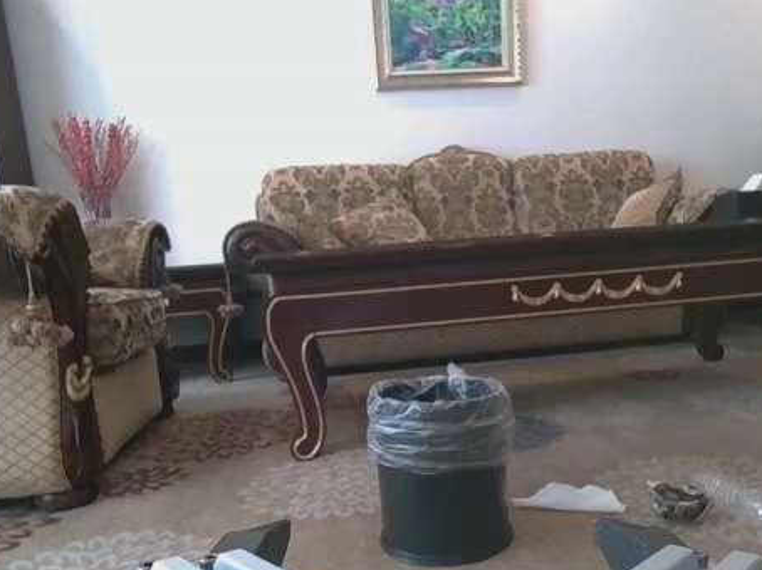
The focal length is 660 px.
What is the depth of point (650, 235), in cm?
163.4
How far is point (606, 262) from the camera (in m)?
1.659
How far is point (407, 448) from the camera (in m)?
1.012
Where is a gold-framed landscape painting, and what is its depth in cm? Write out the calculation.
Location: (447, 25)
Edge pixels: (375, 31), (521, 25)
Span in pixels = sqrt((521 - 375)**2 + (31 - 25)**2) = 146 px
Physical span ~ 77.7 cm
Distance = focal length * physical span / span in pixels = 660 * 77.7 / 146 = 351.2 cm
